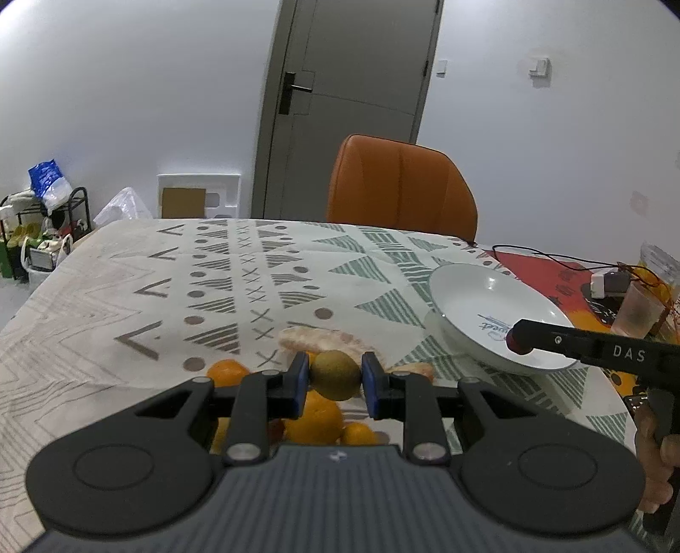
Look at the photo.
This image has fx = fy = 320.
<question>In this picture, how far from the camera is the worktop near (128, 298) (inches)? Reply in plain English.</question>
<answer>Seen from the camera, the worktop near (128, 298) lies at a depth of 10.8 inches.</answer>
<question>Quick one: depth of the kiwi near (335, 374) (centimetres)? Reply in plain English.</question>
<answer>The z-distance from the camera to the kiwi near (335, 374) is 13.1 centimetres.</answer>
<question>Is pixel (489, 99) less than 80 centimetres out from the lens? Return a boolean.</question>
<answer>False</answer>
